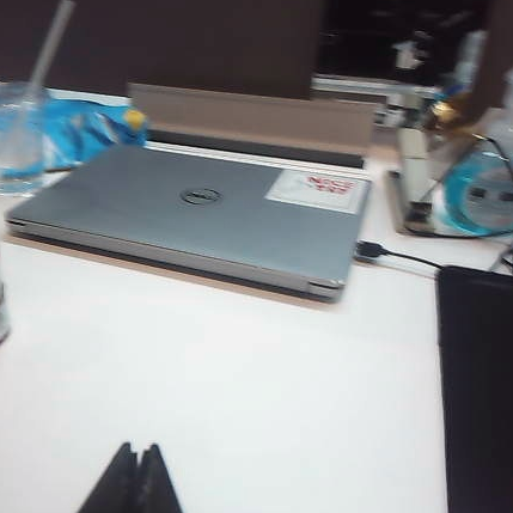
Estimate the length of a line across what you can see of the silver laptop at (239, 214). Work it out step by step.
Real size ≈ 31.4 cm
Endpoints: (66, 178), (357, 240)
Size in pixels = sqrt((357 - 66)^2 + (240 - 178)^2) = 298 px
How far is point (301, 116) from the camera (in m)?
0.77
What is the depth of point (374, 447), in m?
0.32
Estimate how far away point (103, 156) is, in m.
0.66
